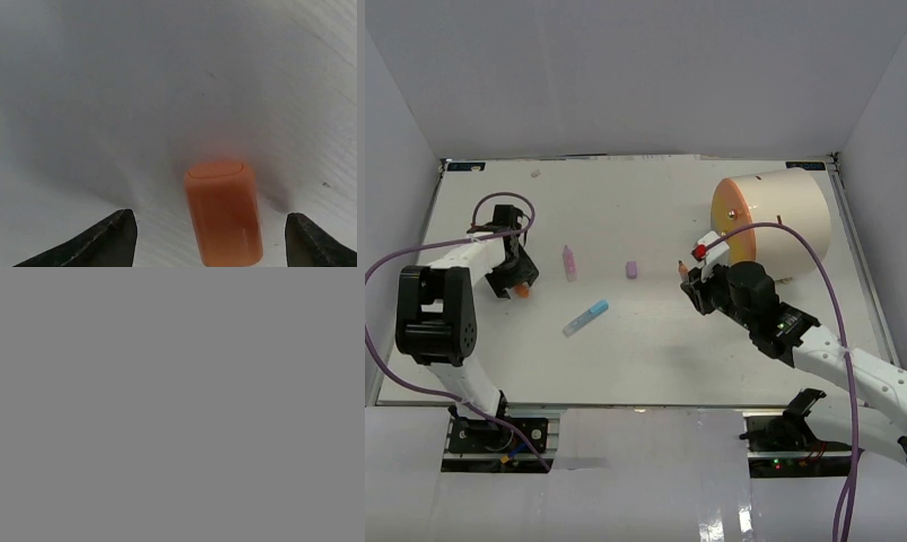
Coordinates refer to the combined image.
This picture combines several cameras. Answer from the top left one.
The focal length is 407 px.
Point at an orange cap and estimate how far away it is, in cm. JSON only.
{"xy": [223, 215], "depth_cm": 13.7}
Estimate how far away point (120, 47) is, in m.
0.13
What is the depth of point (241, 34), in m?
0.12
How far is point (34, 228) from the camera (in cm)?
16.5
